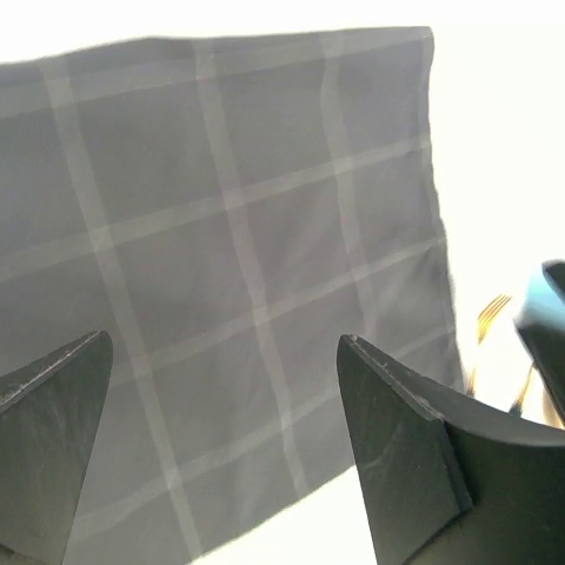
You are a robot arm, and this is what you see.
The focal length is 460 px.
- what's the forward distance to the dark grey placemat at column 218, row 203 from the fingertips along the tool axis
- Approx. 16.9 cm
- Before grasping the dark grey placemat, should you move the gripper right? (Y/N)
- N
